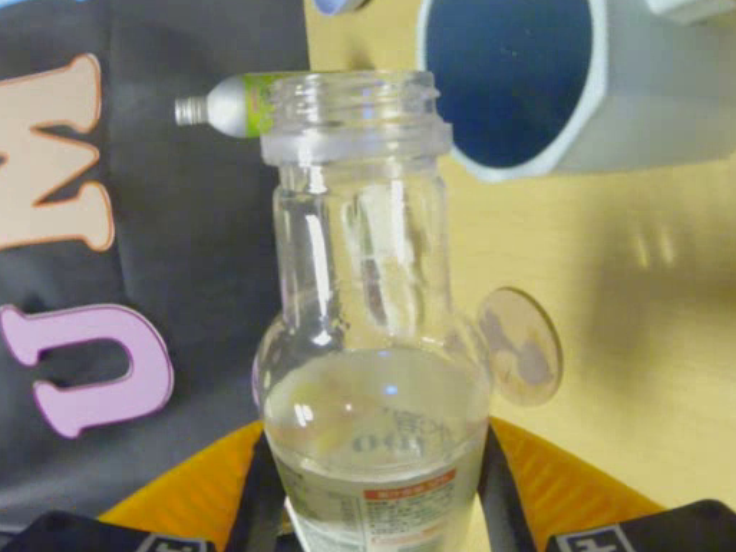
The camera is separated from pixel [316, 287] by 9.9 centimetres.
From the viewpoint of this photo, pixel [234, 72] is 67.8 centimetres away.
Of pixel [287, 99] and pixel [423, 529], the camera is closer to pixel [287, 99].
